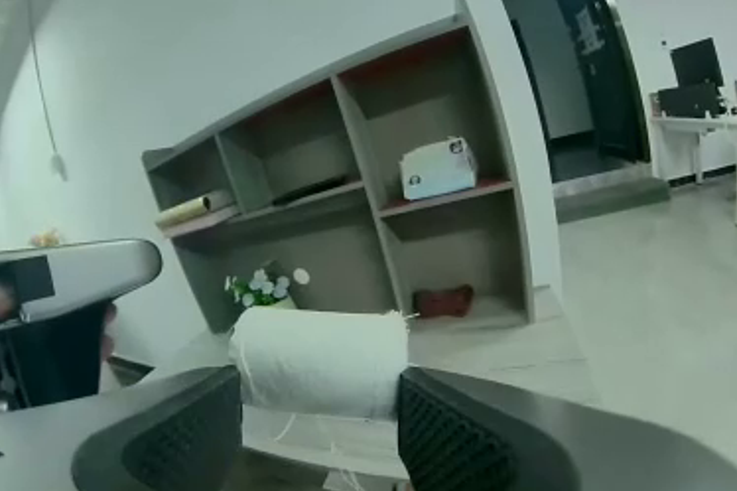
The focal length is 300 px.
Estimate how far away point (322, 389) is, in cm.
7.5
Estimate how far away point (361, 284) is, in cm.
74.4
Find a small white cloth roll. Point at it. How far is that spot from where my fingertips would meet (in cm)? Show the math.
Where the fingertips would meet: pixel (308, 361), depth ~ 10.7 cm
Small white cloth roll: pixel (324, 359), depth ~ 7.7 cm
Ahead = object depth - fingertip depth = 7.7 - 10.7 = -3.0 cm
Right of the fingertips ~ 0.6 cm
Down from the fingertips ~ -1.5 cm
Total distance = sqrt(ahead**2 + right**2 + down**2) = sqrt((-3.0)**2 + 0.6**2 + (-1.5)**2) = 3.4 cm
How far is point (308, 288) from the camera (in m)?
0.813
